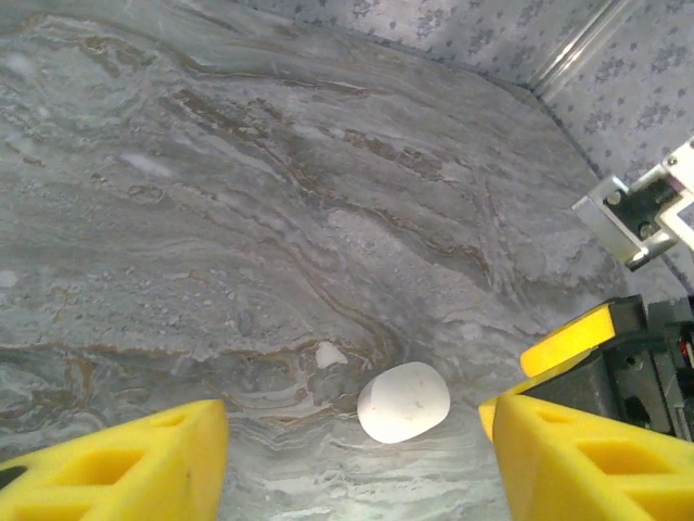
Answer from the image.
tool tip to the white pod, distance please
Give it in inches.

6.9

